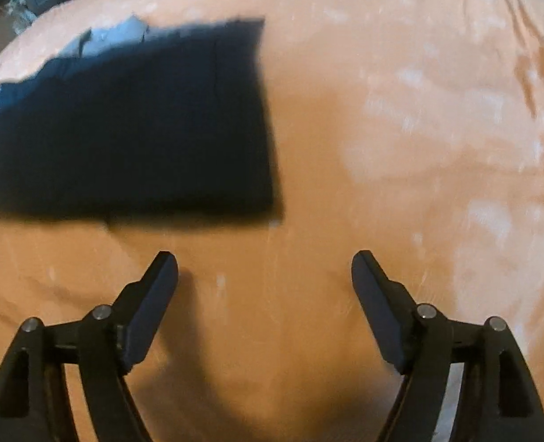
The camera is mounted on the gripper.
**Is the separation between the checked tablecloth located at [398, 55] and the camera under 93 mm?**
not in the image

**Let me know the depth of the spot at [249, 61].**
~163 mm

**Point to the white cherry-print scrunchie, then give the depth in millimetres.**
no white cherry-print scrunchie visible

**What's the range from the camera to the spot at [148, 310]?**
~79 mm

